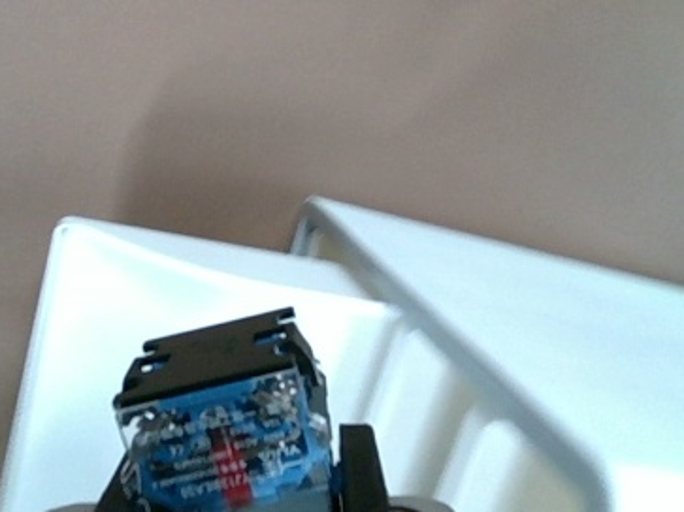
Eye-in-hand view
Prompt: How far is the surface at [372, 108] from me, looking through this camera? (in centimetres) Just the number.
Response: 43.0

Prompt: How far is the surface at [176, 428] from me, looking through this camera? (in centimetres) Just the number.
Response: 13.4

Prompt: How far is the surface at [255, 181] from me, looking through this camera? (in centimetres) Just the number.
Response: 42.3

